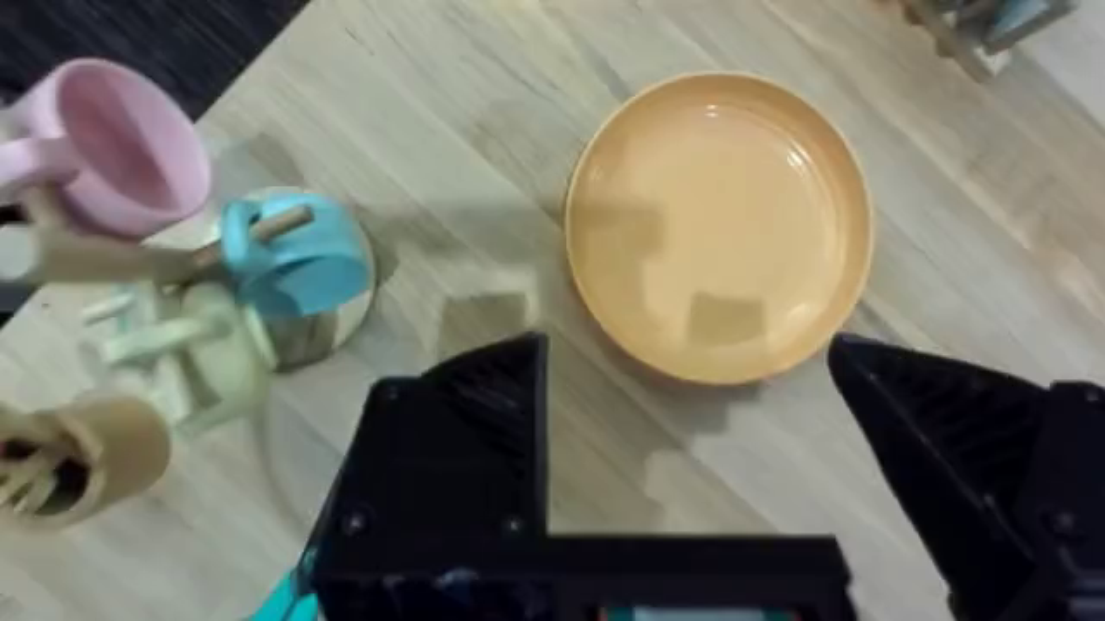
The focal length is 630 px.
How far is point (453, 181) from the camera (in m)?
0.371
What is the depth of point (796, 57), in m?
0.382
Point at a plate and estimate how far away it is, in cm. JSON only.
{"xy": [719, 233], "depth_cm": 37.8}
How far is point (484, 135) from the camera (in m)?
0.372
